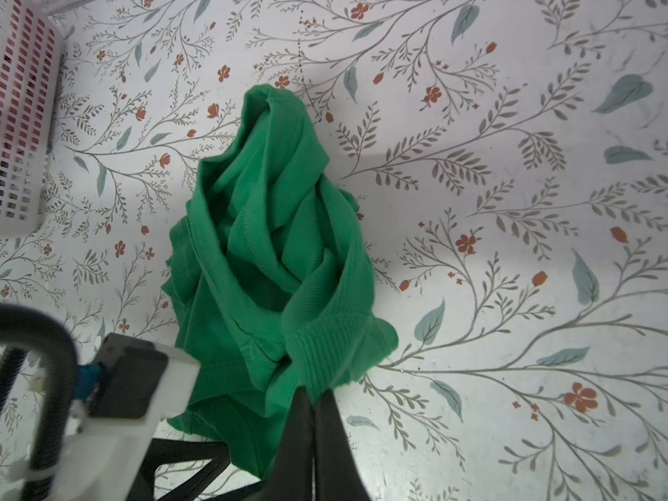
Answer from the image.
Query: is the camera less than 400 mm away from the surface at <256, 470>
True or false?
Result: true
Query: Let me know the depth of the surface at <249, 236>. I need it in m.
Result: 0.173 m
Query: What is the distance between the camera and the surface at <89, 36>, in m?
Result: 0.361 m
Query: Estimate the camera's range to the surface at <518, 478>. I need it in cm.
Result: 18.7 cm
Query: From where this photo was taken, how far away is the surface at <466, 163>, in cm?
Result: 21.6 cm
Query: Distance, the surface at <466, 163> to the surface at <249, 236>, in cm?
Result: 16.7 cm
